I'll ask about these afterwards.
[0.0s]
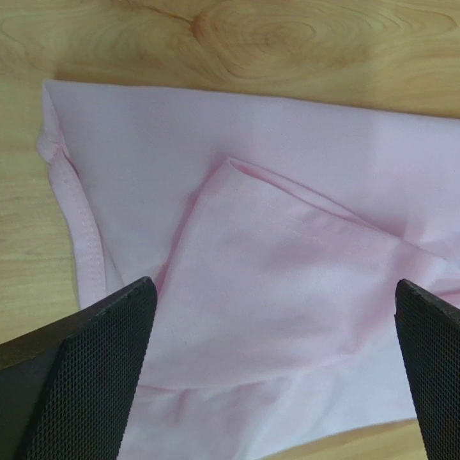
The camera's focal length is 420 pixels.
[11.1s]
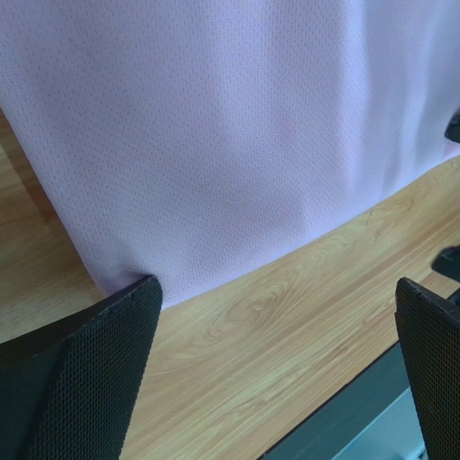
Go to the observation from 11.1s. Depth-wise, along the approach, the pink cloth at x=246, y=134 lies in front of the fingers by three centimetres.
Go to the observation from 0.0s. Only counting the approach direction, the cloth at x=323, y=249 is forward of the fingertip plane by eight centimetres.
